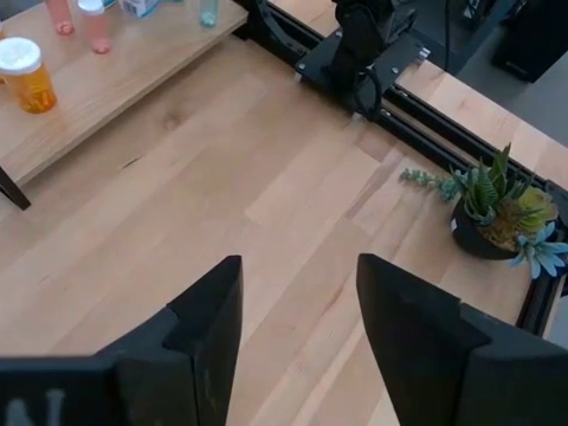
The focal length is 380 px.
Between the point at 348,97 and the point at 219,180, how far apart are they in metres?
0.229

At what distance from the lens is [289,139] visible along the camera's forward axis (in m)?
0.524

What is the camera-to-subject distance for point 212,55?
56.8 cm

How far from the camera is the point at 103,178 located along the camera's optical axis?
0.440 meters

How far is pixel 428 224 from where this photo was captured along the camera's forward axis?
1.667 feet

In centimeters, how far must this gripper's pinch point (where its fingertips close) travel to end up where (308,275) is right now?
33.5

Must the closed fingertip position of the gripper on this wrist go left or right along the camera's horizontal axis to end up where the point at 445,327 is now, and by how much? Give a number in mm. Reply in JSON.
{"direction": "right", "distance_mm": 22}

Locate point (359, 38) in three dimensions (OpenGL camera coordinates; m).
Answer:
(0.095, 0.221, -0.483)

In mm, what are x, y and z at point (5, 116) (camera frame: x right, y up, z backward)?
(-304, 105, -399)

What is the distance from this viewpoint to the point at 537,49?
193.6 centimetres

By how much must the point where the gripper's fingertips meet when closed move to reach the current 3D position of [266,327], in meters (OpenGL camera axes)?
(-0.025, -0.103, -0.293)

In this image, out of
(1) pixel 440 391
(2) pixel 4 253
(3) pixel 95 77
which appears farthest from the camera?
(3) pixel 95 77

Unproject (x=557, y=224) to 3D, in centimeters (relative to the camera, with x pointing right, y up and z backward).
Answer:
(37.0, -1.5, -52.6)

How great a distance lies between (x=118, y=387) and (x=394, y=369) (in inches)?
2.67

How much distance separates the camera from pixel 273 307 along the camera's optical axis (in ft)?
1.358

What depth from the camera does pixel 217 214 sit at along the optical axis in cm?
45.0

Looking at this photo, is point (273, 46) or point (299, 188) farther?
point (273, 46)

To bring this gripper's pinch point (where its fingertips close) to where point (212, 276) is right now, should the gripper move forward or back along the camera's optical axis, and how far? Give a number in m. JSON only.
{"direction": "back", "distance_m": 0.019}

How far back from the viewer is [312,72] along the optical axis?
1.835ft

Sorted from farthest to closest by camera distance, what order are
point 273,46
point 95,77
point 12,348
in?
point 273,46, point 95,77, point 12,348

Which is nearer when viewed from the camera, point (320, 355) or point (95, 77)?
point (320, 355)

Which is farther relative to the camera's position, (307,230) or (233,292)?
(307,230)

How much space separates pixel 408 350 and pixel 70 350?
0.369 metres

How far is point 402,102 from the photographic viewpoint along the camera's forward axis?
0.579 m

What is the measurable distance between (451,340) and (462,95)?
0.669m

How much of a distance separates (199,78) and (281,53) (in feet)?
0.448

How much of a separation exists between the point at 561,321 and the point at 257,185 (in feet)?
4.749
